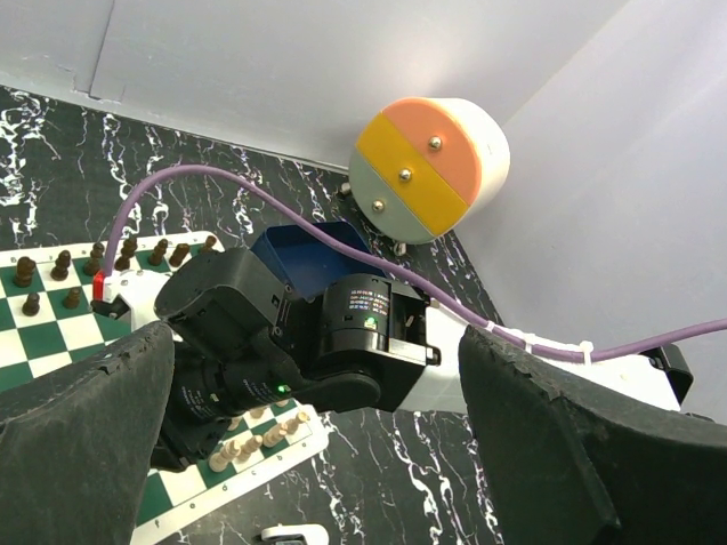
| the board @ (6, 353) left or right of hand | left |
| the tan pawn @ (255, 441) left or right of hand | left |
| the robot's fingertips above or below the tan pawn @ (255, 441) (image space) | above |
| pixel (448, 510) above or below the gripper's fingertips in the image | below |
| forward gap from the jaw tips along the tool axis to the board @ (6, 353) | 15.7 centimetres |
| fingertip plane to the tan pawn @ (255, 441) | 11.6 centimetres |
